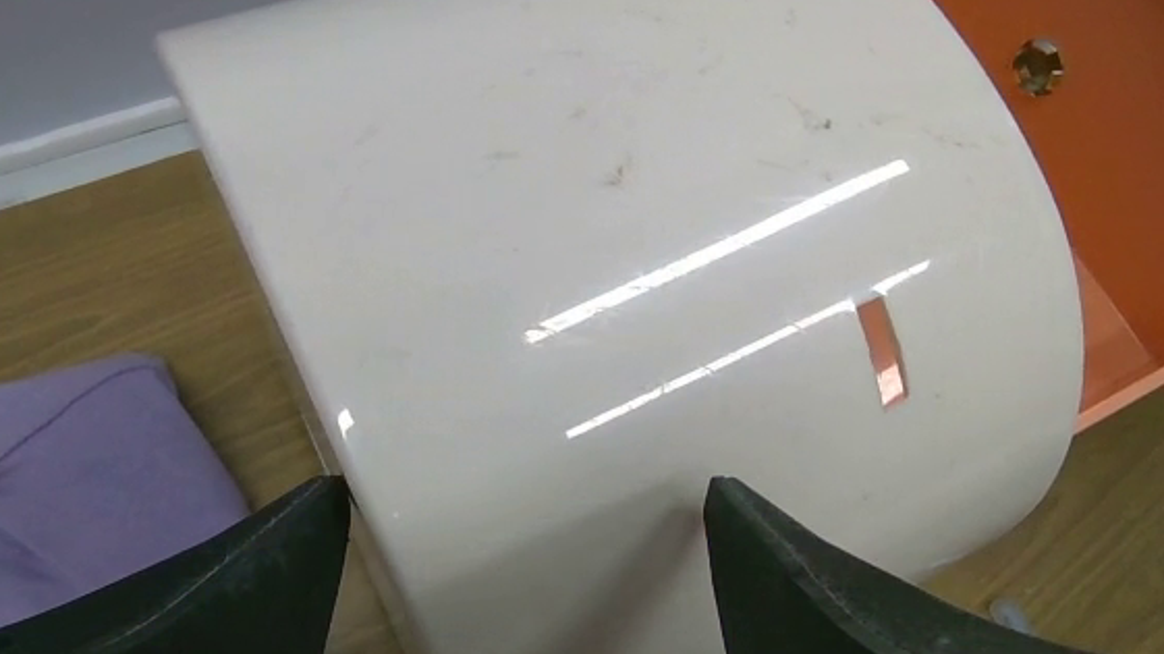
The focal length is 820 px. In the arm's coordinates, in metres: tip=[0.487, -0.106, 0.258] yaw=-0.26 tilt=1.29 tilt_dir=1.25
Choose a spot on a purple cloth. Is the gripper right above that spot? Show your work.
Purple cloth: at (40, 488)
Where the gripper would land: (524, 496)
Error right in the picture ≈ -0.162 m
Error up in the picture ≈ 0.049 m
Picture right, in the arm's axes = (cos(yaw), sin(yaw)) = (cos(-0.26), sin(-0.26)) = (0.966, -0.257)
Picture up, in the arm's axes = (-sin(yaw), cos(yaw)) = (0.257, 0.966)
Move = error right * picture right + error up * picture up = -0.162 * (0.966, -0.257) + 0.049 * (0.257, 0.966) = (-0.144, 0.089) m
Goal = tip + move = (0.487, -0.106) + (-0.144, 0.089) = (0.343, -0.017) m
Distance to move = sqrt((-0.144)^2 + 0.089^2) = 0.169 m
Lined up (within 0.02 m)? 0.169 >= 0.02, so no
